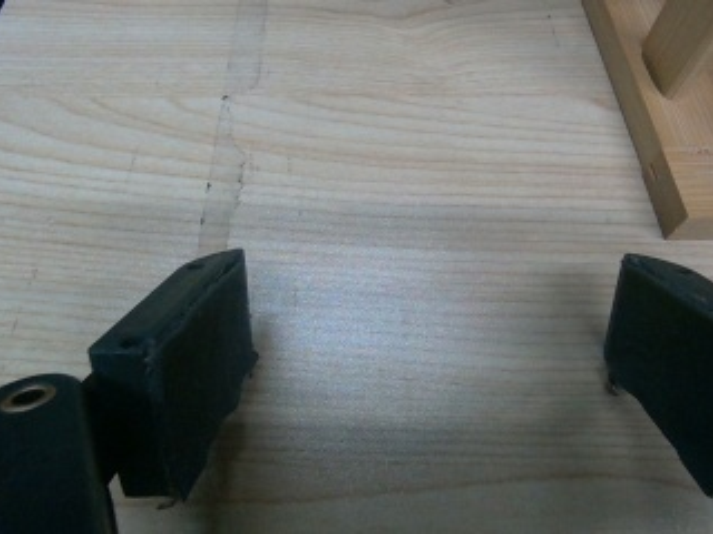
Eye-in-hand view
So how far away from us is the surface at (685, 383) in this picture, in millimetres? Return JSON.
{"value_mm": 68}

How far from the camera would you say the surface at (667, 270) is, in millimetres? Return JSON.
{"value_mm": 76}

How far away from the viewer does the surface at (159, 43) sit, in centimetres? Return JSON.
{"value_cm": 14.9}

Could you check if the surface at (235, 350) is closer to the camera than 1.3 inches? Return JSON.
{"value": false}

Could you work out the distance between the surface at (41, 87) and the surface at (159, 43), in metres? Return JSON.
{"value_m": 0.035}

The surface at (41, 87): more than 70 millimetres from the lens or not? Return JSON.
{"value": true}

